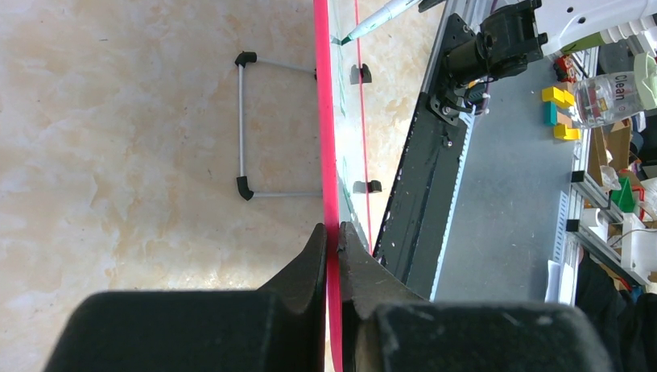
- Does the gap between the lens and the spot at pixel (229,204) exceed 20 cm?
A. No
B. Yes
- B
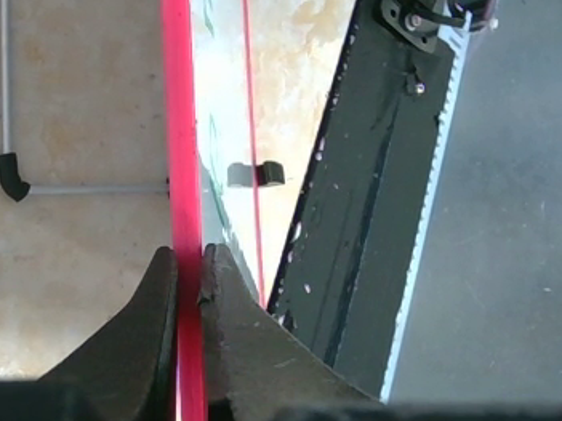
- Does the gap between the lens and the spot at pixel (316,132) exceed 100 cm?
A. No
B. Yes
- A
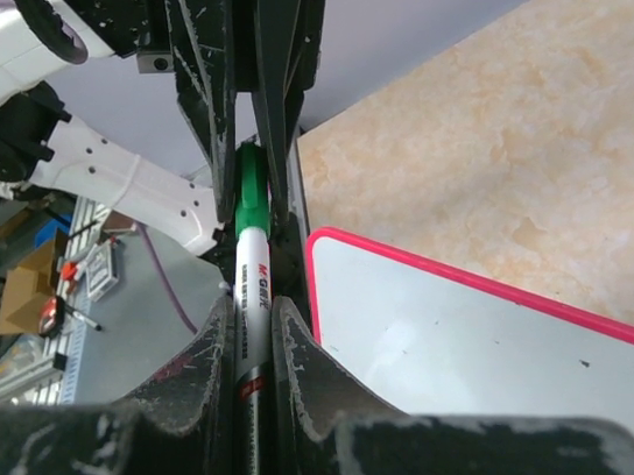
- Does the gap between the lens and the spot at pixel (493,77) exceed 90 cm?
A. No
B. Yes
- A
